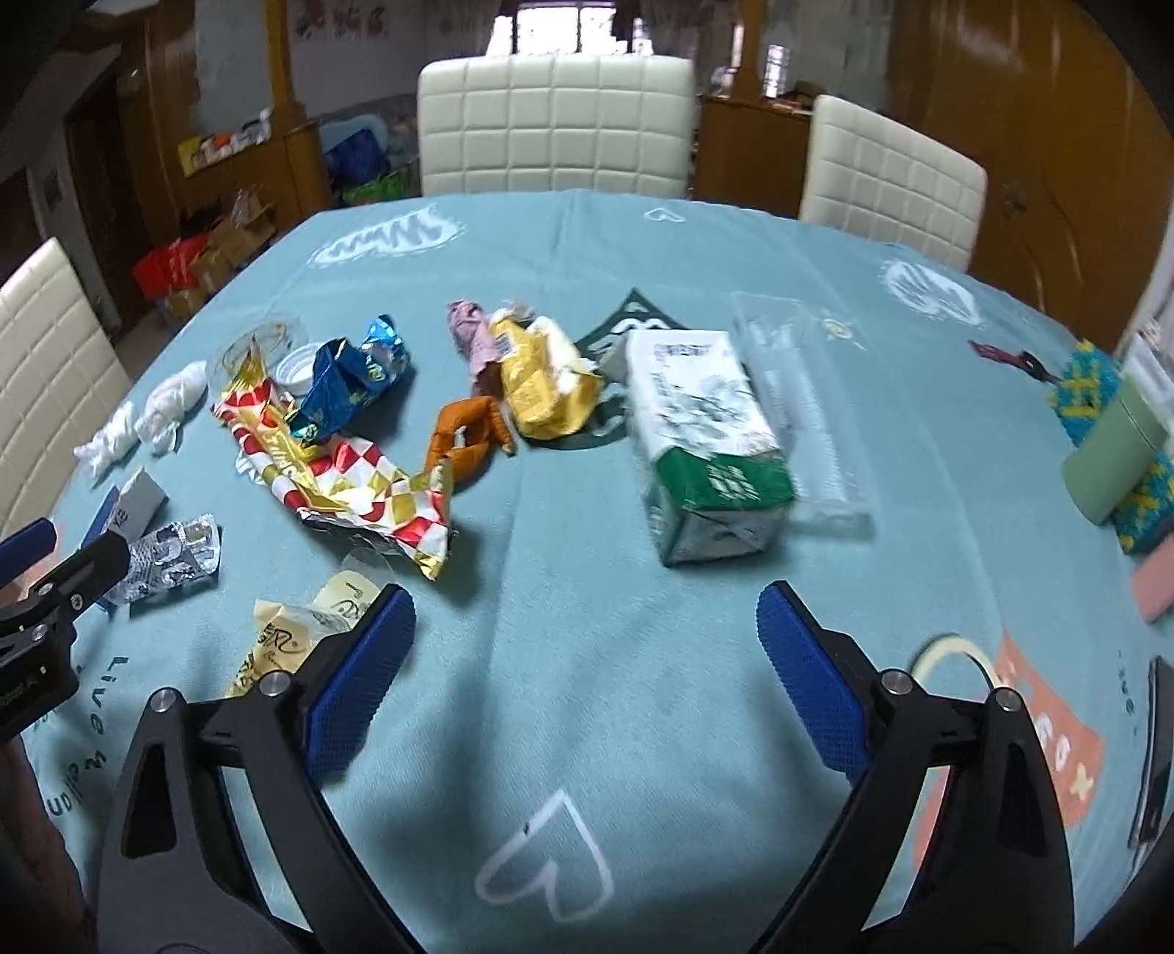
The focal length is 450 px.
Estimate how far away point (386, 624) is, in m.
0.10
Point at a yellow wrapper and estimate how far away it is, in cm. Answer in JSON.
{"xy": [552, 385], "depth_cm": 20.7}
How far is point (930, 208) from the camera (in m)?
0.52
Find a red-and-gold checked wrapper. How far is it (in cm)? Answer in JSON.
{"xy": [340, 481], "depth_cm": 18.4}
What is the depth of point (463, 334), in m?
0.23
